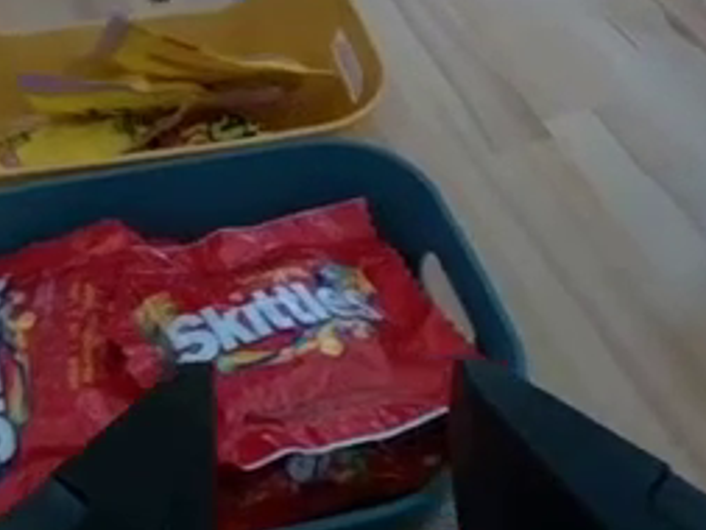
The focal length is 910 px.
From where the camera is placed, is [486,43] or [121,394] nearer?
[121,394]

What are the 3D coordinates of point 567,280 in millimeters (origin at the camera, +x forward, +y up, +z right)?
(311, -5, 69)

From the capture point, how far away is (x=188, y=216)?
250 mm

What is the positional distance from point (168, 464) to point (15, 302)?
0.157 meters

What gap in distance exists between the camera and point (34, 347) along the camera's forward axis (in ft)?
0.673

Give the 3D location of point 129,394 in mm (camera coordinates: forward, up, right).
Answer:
(198, -29, -50)

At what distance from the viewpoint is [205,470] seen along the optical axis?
87 millimetres

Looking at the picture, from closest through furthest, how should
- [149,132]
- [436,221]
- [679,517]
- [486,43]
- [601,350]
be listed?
[679,517], [436,221], [601,350], [149,132], [486,43]

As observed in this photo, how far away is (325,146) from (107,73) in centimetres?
11.9

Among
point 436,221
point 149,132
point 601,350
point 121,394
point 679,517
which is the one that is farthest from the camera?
point 149,132

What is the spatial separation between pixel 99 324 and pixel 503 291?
145 mm

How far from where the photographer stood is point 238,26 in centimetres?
33.8

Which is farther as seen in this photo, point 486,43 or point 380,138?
point 486,43

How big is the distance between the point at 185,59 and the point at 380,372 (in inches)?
6.29

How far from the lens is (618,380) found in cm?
28.5

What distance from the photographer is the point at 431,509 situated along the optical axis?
213mm

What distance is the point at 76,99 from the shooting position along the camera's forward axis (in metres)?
0.325

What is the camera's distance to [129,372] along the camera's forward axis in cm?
19.9

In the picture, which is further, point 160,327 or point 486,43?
point 486,43

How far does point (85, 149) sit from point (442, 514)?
0.608 feet

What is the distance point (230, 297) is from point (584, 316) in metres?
0.134

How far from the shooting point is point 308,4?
12.83 inches

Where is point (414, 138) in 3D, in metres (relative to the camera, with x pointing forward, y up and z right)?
(0.354, 0.049, 0.022)
